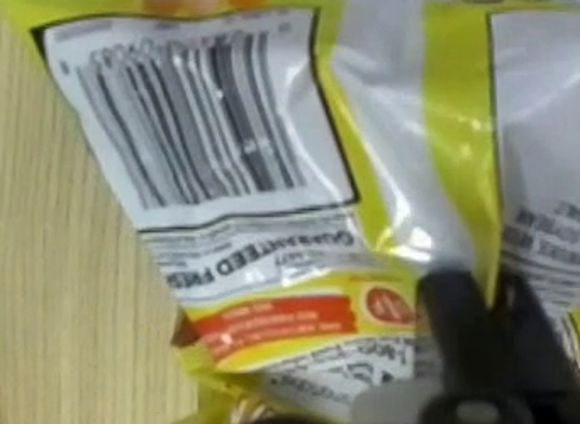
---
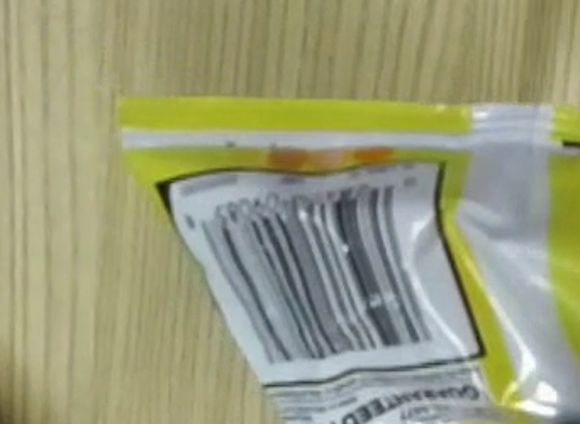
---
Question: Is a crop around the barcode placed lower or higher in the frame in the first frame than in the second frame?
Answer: higher

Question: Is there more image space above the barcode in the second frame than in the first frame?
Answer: yes

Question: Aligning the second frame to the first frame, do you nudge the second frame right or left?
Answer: left

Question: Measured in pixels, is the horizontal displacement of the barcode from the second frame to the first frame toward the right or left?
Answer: left

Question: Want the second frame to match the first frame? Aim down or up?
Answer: down

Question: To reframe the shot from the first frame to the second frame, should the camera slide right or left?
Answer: left

